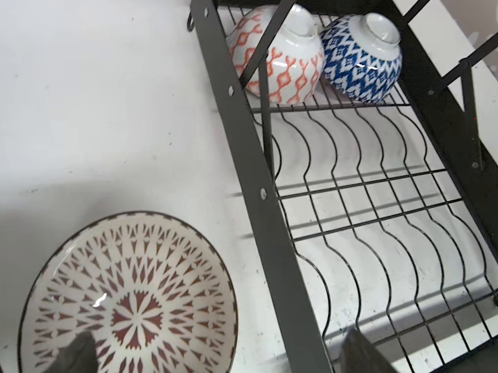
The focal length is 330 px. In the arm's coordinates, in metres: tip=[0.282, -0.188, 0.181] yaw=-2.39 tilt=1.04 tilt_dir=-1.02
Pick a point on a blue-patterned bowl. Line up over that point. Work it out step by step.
Blue-patterned bowl: pixel (360, 39)
Where the gripper would land: (148, 355)
Error right in the image ≈ 0.202 m
Error up in the image ≈ 0.293 m
Image right, in the arm's axes = (cos(yaw), sin(yaw)) = (cos(-2.39), sin(-2.39)) = (-0.731, -0.683)
Image up, in the arm's axes = (-sin(yaw), cos(yaw)) = (0.683, -0.731)
Move = error right × image right + error up × image up = 0.202 × (-0.731, -0.683) + 0.293 × (0.683, -0.731) = (0.052, -0.352) m
New position = tip + move = (0.282, -0.188) + (0.052, -0.352) = (0.334, -0.540) m
Distance to move = √(0.052² + (-0.352)²) = 0.356 m
Lined up before moving (within 0.02 m)? 0.356 ≥ 0.02, so no
